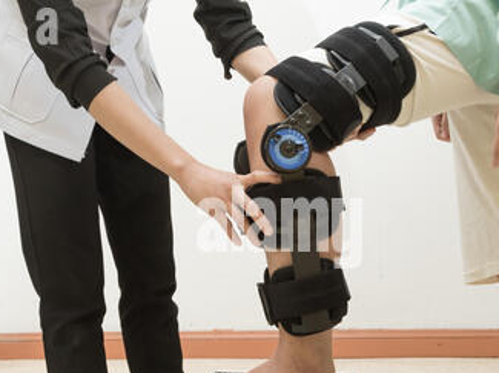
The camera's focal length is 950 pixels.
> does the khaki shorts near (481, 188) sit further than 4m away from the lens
No
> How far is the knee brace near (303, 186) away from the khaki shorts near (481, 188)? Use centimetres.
Around 34.6cm, point to point.
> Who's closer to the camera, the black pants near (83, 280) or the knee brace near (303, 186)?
It looks like the knee brace is nearer.
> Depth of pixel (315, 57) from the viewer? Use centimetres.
137.5cm, roughly.
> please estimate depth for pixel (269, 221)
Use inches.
It's 53.2in away.
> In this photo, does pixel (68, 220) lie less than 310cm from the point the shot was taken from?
Yes
